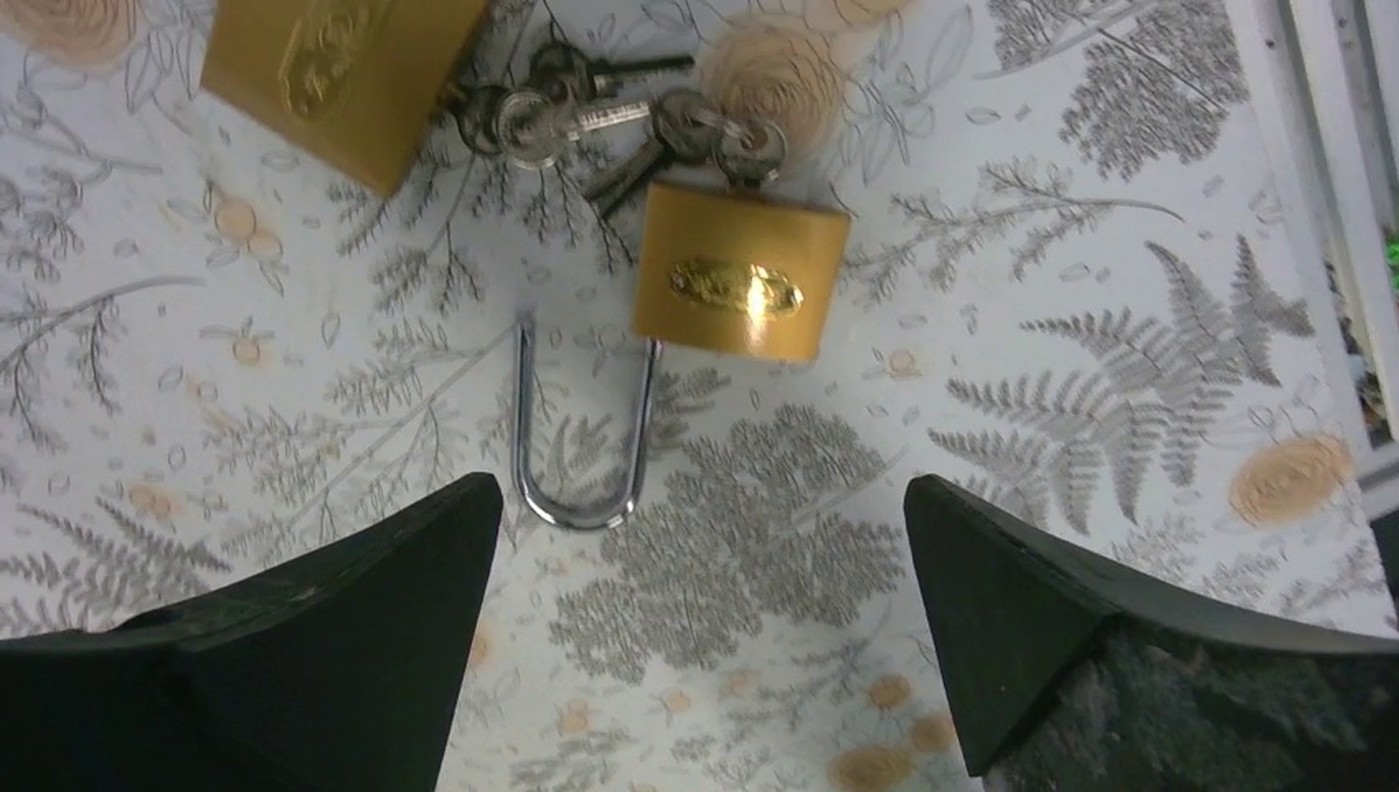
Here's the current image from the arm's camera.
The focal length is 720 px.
> How wide is the brass padlock located at (x=741, y=251), so I know how far to open the claw in cm?
~5.5cm
> What's the range from the camera to the brass padlock located at (x=741, y=251) in cm?
~19.9cm
> How far back from the lens is the key located at (x=682, y=141) in cm?
~19.4cm
